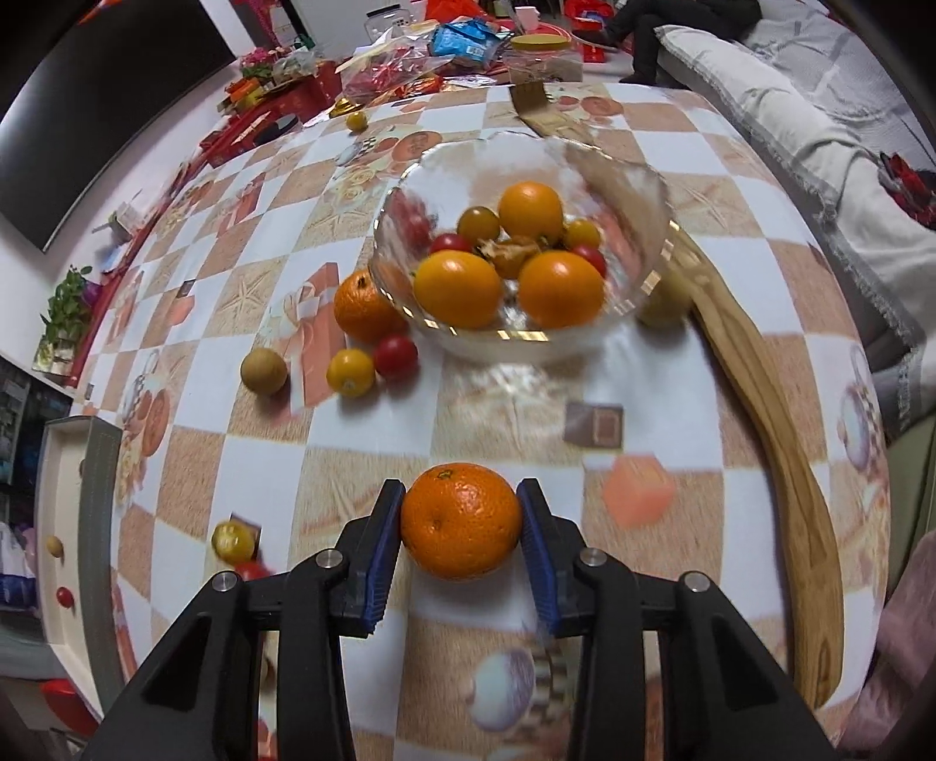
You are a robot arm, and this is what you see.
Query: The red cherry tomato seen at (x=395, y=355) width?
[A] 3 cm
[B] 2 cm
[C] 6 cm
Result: [B]
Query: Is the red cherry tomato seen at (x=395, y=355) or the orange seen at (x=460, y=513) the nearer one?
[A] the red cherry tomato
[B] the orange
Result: [B]
